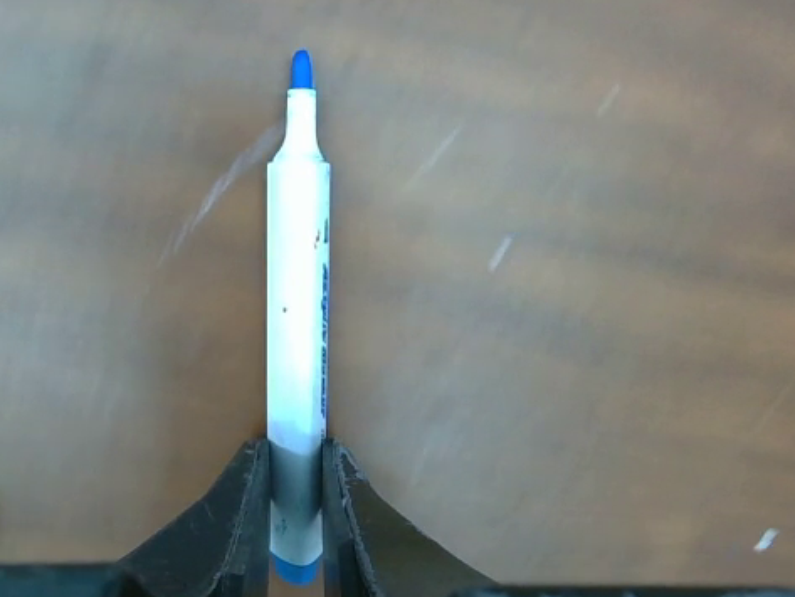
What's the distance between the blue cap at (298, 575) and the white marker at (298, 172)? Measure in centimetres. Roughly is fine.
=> 9
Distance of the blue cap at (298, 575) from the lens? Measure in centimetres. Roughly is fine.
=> 15
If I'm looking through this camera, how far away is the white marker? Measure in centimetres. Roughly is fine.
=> 13
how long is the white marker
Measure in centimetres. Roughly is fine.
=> 11
